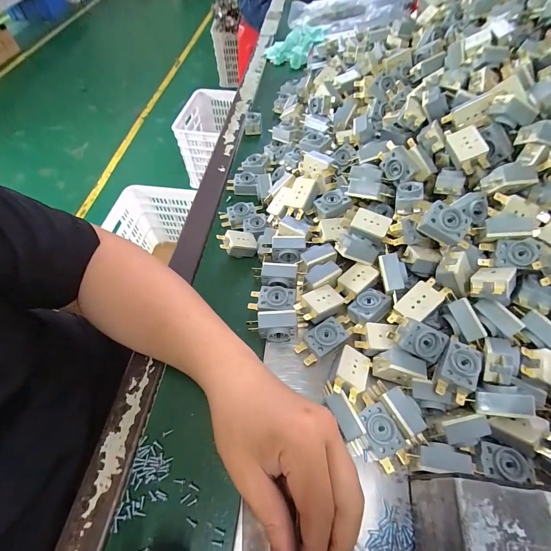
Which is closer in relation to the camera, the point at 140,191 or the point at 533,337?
the point at 533,337

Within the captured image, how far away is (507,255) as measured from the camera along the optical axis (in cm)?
28.1

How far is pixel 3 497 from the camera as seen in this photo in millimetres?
213

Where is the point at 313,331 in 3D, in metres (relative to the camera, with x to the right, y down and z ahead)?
(0.035, 0.053, 0.286)

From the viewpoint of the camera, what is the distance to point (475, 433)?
230 mm

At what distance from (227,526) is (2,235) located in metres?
0.287

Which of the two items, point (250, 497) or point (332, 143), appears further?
point (332, 143)

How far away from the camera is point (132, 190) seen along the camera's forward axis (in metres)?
1.225

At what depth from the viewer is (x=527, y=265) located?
272 mm

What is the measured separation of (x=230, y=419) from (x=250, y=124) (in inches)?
19.58

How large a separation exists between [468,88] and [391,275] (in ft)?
0.861

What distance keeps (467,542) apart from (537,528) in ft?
0.127

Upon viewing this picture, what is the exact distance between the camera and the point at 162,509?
24.0 cm

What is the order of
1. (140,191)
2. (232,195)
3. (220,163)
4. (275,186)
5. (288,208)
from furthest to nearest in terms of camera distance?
(140,191) > (220,163) > (232,195) > (275,186) > (288,208)

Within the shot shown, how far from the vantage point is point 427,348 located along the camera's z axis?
0.254 metres

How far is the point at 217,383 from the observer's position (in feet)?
0.735

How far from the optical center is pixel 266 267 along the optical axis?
0.325 meters

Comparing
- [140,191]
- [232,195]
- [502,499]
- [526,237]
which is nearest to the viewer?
[502,499]

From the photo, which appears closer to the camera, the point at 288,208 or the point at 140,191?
the point at 288,208

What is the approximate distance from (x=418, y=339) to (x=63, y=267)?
327 mm

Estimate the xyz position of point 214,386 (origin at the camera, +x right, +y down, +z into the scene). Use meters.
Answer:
(-0.046, 0.083, 0.225)

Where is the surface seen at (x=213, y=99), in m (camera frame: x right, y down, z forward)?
(-0.328, -0.925, 1.705)

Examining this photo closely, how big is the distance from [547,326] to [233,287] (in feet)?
0.981
